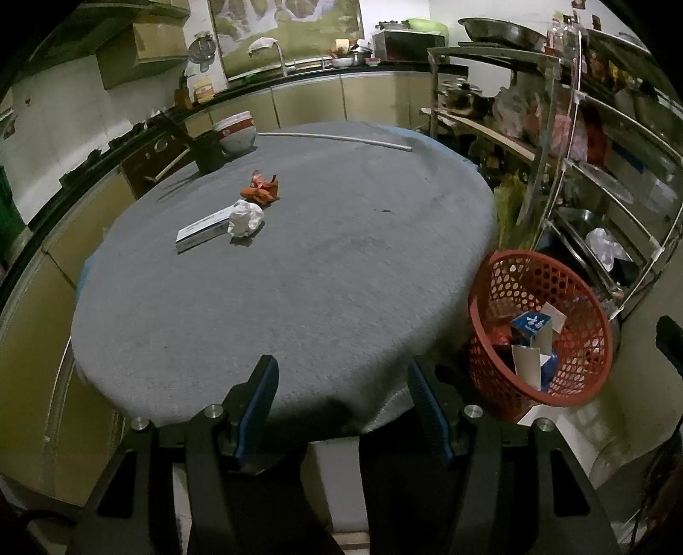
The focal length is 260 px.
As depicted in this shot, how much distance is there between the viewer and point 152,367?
0.217 m

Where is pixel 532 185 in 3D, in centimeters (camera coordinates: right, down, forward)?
(49.8, -27.6, 50.3)

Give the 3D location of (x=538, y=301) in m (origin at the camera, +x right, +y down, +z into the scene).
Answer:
(0.335, 0.015, 0.352)

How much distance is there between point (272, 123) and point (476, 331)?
1.679m

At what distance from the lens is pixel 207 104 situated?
117.9 centimetres

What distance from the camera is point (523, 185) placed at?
0.633m

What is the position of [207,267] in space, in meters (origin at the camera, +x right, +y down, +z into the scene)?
(-0.172, -0.032, 0.306)

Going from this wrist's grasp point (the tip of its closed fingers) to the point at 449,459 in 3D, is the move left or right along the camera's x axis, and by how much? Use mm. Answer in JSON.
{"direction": "right", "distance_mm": 32}

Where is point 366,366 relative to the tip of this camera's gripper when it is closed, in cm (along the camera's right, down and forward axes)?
(2.1, 2.4, 7.2)

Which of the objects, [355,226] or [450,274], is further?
[355,226]

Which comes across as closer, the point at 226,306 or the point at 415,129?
the point at 226,306

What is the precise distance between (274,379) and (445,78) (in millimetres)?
1912

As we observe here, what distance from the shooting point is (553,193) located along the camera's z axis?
46.6cm

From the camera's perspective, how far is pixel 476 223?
0.969 feet

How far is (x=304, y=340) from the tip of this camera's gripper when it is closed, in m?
0.098

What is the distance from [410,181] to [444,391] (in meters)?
0.372

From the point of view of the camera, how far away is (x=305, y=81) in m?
1.196

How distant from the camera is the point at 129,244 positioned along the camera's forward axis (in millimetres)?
396

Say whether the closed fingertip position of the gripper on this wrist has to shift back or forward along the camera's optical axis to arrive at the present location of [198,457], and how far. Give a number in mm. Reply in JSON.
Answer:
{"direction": "back", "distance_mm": 77}

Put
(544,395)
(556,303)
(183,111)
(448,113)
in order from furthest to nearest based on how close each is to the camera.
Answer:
(183,111) → (448,113) → (556,303) → (544,395)

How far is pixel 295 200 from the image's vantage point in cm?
38.0

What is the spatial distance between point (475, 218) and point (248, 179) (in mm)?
424

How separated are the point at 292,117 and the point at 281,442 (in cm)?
171.3

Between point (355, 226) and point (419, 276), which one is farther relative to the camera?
point (355, 226)

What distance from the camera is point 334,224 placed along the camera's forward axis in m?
0.326

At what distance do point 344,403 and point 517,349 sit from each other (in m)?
0.200

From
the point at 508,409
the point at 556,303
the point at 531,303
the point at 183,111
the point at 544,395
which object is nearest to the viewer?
the point at 544,395
